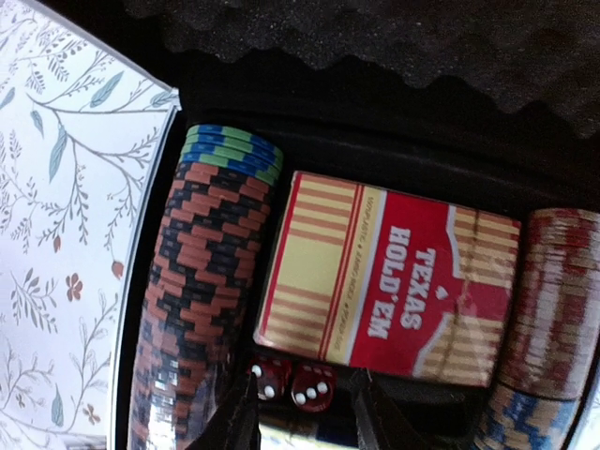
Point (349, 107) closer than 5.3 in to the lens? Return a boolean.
true

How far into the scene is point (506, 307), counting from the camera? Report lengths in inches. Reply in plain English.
Approximately 3.9 in.

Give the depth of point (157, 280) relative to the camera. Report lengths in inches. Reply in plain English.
The camera is 3.9 in from point (157, 280).

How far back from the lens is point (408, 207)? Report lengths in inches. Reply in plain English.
Looks like 4.3 in.

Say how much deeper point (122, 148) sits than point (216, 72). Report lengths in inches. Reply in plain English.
2.1 in, approximately.

